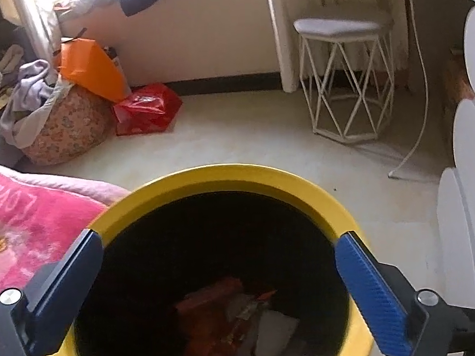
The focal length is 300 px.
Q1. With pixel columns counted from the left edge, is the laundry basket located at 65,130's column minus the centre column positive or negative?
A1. Negative.

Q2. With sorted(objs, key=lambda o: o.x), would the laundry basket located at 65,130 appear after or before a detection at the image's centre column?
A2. Before.

